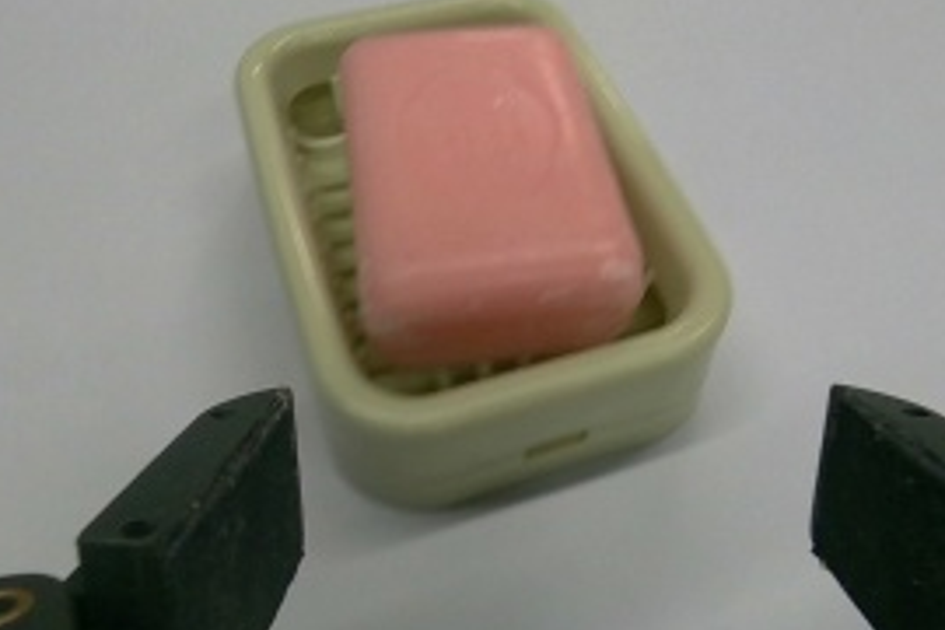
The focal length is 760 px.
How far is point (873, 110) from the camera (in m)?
0.222
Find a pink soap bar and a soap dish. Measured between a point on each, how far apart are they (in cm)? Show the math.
Pink soap bar: pixel (498, 243), depth ≈ 13.8 cm
Soap dish: pixel (446, 435), depth ≈ 13.8 cm
Gap in the image plane ≈ 3.6 cm
Depth gap = 13.8 - 13.8 = 0.0 cm
Straight-line distance = √(gap in the image plane² + depth gap²) = √(3.6² + 0.0²) = 3.6 cm
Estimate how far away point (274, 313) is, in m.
0.184
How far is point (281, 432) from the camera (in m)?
0.091
